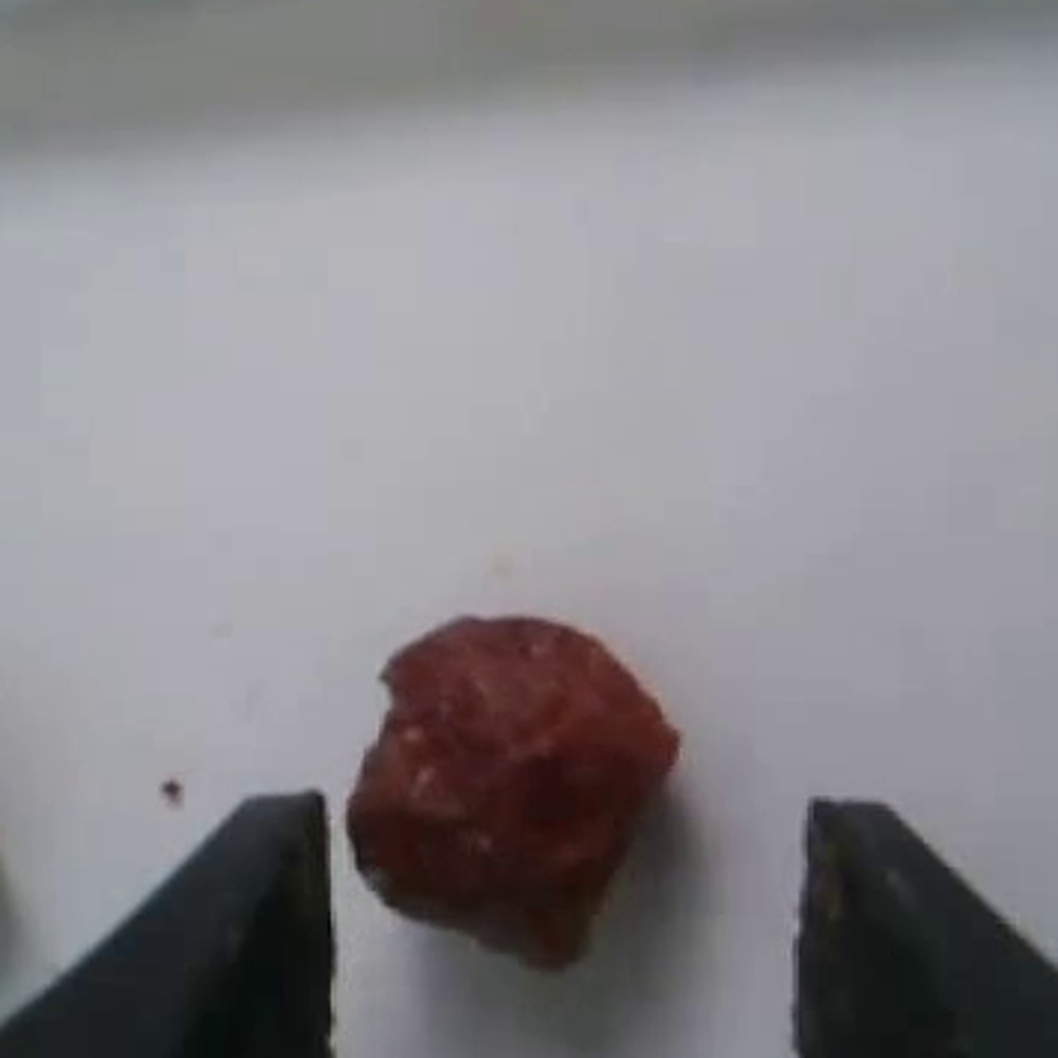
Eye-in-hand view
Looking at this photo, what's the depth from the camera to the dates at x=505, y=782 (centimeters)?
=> 11.8 cm
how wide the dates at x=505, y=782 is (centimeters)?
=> 2.3 cm
